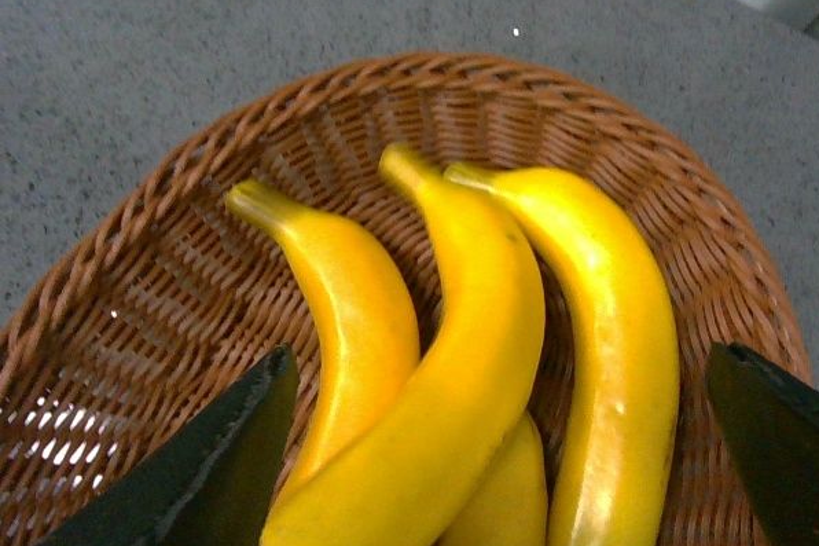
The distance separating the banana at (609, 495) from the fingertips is 13 centimetres.
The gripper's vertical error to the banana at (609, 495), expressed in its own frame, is 11 centimetres down.
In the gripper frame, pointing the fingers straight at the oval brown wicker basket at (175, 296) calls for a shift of 11 centimetres left and 6 centimetres down.
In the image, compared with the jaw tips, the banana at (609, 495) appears lower.
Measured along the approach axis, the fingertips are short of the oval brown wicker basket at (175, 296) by 10 centimetres.
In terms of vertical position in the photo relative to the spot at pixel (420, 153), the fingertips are further down.
